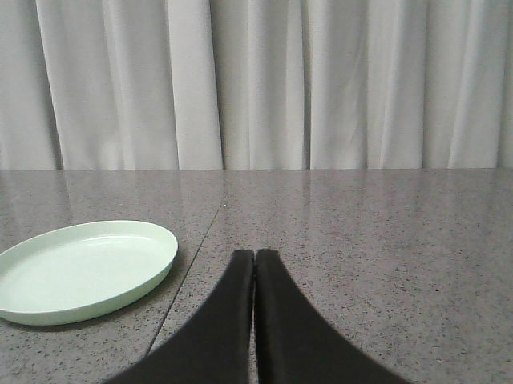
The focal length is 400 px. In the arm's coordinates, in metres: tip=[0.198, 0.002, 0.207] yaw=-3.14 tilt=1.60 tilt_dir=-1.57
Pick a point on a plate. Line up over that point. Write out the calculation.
Plate: pixel (84, 270)
Spot straight below the gripper: below the picture
Gap right in the picture ≈ -0.179 m
Gap up in the picture ≈ 0.251 m
Picture right, in the arm's axes = (cos(yaw), sin(yaw)) = (cos(-3.14), sin(-3.14)) = (-1.000, -0.002)
Picture up, in the arm's axes = (-sin(yaw), cos(yaw)) = (0.002, -1.000)
Move = gap right · picture right + gap up · picture up = -0.179 · (-1.000, -0.002) + 0.251 · (0.002, -1.000) = (0.180, -0.251) m
Target = tip + move = (0.198, 0.002) + (0.180, -0.251) = (0.378, -0.249) m
Length of the move = √(0.180² + (-0.251)²) = 0.309 m
Lined up before the move (within 0.02 m)? 0.309 ≥ 0.02, so no
